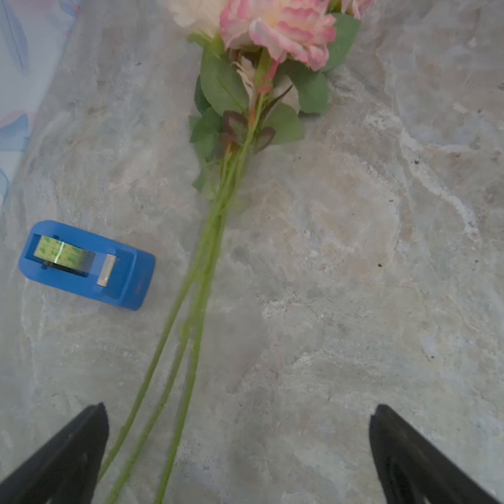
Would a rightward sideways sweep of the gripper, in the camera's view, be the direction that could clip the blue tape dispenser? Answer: No.
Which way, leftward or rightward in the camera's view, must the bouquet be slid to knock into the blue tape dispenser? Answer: Leftward.
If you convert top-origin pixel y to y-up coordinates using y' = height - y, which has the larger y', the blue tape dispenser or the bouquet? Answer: The bouquet.
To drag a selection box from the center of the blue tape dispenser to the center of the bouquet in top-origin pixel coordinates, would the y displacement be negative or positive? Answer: Negative.
